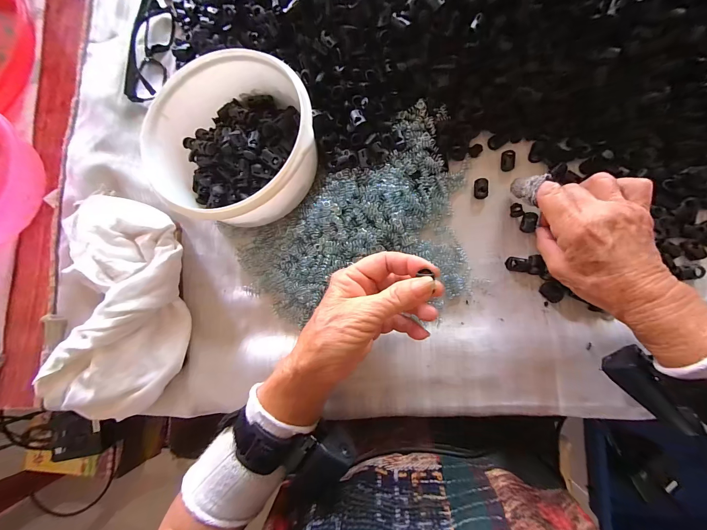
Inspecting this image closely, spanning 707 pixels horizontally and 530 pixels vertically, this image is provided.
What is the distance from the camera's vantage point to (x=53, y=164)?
0.400 meters

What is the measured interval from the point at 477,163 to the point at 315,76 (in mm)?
191

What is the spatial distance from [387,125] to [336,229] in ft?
0.375

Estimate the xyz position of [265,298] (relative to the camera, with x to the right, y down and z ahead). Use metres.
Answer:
(-0.096, 0.037, 0.331)

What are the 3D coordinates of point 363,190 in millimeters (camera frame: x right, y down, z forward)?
(10, -74, 301)

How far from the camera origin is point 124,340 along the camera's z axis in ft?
0.954

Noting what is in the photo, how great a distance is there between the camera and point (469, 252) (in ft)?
1.050

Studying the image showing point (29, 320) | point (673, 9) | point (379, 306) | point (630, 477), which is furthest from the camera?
point (630, 477)

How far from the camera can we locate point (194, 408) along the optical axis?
0.328 m

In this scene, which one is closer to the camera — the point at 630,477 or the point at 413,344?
the point at 413,344

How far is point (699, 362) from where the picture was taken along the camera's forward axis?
0.662 ft

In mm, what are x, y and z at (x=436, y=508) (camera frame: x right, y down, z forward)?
(68, 200, 248)

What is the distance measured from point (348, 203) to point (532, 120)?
0.666 ft

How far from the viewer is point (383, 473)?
0.284 meters

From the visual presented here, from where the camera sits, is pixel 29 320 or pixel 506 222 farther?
pixel 29 320

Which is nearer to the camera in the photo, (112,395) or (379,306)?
(379,306)

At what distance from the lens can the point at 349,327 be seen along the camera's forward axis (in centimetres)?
21.5

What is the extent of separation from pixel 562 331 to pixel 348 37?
0.346 meters

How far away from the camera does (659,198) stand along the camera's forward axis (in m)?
0.288

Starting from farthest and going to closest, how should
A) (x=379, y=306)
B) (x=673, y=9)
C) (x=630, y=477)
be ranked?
1. (x=630, y=477)
2. (x=673, y=9)
3. (x=379, y=306)

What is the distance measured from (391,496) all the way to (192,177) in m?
0.369

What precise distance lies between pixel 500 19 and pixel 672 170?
214 millimetres

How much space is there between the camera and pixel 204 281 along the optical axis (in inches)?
13.51
